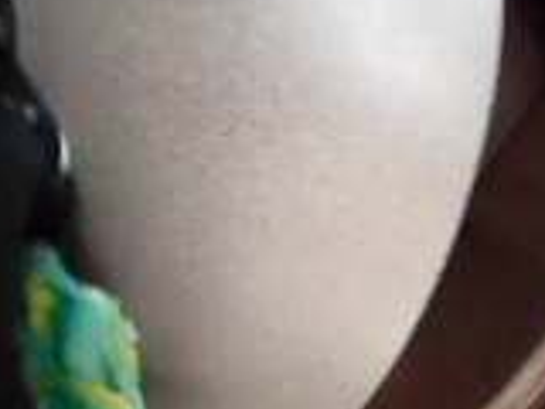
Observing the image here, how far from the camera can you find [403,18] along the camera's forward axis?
56 millimetres

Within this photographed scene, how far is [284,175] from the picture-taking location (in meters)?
0.069

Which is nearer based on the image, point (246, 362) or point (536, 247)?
point (246, 362)

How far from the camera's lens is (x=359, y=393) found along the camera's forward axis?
10.6 cm

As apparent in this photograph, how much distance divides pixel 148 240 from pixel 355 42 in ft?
0.250

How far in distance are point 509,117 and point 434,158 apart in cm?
85.8

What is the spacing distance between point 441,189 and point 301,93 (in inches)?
2.28

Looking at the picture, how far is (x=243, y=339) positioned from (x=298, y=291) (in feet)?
0.082

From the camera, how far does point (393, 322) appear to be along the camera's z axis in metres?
0.092

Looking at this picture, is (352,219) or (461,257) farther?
(461,257)

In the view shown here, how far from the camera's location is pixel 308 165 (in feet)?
0.226

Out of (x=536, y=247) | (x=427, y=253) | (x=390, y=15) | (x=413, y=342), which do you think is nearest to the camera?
(x=390, y=15)

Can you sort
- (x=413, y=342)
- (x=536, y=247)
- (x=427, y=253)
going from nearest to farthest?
(x=427, y=253)
(x=536, y=247)
(x=413, y=342)

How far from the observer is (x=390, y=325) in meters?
0.092

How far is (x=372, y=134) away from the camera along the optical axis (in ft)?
0.223

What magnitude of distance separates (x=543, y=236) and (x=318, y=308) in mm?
610

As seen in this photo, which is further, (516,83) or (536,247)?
(516,83)

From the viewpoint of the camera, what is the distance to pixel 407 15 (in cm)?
5.5

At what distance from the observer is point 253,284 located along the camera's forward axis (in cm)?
7.7

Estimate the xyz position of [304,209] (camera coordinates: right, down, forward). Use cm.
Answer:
(0.9, 0.1, 7.3)

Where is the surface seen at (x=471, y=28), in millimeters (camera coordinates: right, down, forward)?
(62, -61, 56)

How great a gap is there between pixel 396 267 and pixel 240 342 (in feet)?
0.196

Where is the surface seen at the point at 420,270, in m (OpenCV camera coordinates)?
(0.055, 0.027, 0.087)
